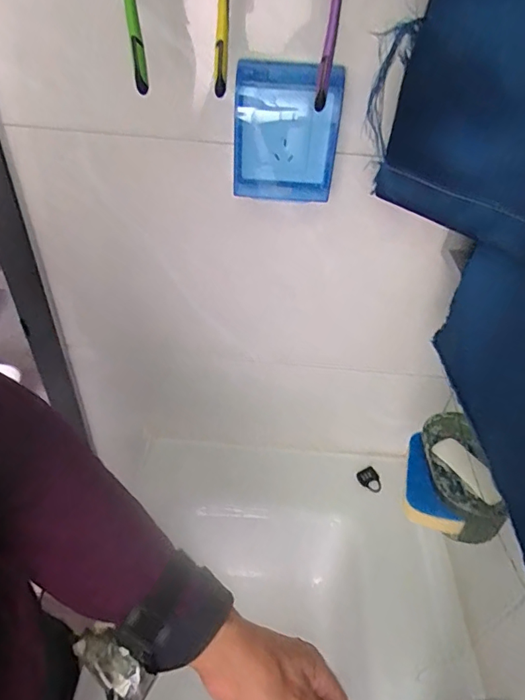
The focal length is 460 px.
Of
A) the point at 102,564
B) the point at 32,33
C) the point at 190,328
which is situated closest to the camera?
the point at 102,564

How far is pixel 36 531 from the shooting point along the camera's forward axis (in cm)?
34.3

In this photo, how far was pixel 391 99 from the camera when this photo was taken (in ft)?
1.26

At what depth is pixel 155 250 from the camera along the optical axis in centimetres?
57.6

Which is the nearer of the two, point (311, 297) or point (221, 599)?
point (221, 599)

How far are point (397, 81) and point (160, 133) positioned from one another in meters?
0.24

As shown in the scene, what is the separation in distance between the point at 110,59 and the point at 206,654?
0.55m

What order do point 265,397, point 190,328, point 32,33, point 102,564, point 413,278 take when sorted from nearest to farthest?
point 102,564, point 32,33, point 413,278, point 190,328, point 265,397

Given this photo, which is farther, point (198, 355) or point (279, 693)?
point (198, 355)

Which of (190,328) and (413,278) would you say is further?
(190,328)

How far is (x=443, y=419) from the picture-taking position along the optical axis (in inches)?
22.30

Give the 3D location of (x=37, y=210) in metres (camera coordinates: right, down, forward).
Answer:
(-0.272, -0.169, 0.556)

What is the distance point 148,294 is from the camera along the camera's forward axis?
2.057 feet

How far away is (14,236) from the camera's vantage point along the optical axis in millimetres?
579

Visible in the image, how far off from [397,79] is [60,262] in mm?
453

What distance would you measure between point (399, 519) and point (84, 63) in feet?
2.37

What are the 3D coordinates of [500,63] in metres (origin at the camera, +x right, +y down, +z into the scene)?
(0.186, -0.225, 0.361)

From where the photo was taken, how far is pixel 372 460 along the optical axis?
0.79m

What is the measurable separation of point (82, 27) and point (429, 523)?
0.61 m

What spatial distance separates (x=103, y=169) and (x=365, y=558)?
0.64 m

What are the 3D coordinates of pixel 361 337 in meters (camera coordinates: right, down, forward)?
(0.140, -0.017, 0.654)

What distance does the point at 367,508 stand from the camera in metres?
0.74

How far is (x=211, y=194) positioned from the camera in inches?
20.23
